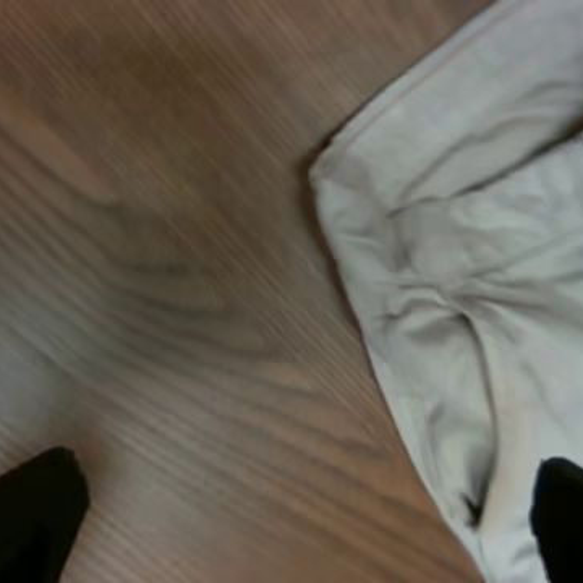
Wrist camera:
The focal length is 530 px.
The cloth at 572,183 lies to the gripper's right.
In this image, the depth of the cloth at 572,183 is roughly 0.258 meters.
